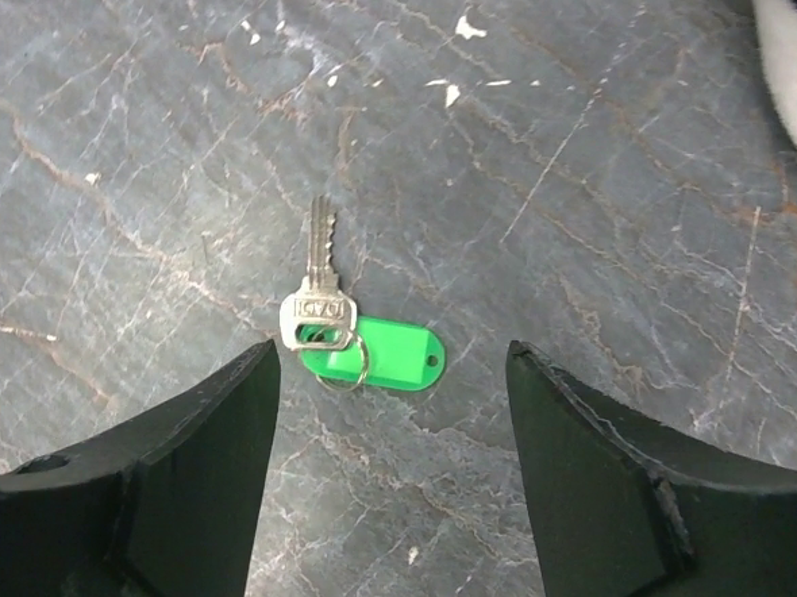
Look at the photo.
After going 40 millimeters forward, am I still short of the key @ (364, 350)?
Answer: no
